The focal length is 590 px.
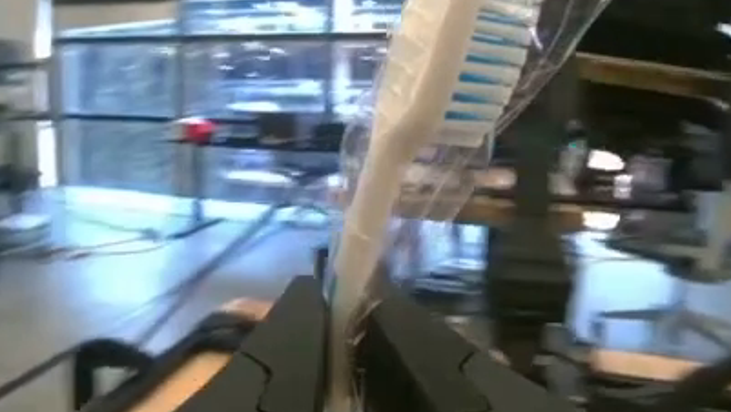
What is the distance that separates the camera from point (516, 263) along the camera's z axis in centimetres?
59.9

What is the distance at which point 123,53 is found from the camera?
481.1 centimetres

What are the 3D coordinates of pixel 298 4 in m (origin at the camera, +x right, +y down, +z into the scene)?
(-0.529, -1.569, 4.525)

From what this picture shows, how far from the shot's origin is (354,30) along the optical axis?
14.641 ft

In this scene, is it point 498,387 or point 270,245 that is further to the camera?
point 270,245

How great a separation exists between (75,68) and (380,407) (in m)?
5.587

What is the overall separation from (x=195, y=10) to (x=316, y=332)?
506.2 centimetres

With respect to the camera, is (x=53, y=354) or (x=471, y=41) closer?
(x=471, y=41)

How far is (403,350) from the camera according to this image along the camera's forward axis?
0.247 ft

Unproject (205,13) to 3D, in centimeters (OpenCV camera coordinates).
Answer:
(-131.2, -157.5, 466.0)

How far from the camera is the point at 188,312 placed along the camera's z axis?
2.998m

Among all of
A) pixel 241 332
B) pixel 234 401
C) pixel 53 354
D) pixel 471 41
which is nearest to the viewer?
pixel 234 401

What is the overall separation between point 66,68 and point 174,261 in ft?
7.820

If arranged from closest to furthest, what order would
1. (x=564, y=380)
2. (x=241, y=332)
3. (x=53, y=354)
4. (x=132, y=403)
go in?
1. (x=132, y=403)
2. (x=564, y=380)
3. (x=241, y=332)
4. (x=53, y=354)

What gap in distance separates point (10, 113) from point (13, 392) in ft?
7.960

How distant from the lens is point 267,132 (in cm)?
419.2

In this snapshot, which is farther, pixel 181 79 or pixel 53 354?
pixel 181 79

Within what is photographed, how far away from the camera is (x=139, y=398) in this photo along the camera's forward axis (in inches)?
22.60

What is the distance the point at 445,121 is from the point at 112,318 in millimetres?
3120

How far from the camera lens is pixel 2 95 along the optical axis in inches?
147.77

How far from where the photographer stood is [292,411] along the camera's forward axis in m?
0.059

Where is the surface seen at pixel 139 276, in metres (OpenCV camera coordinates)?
(-1.387, 0.432, 3.488)
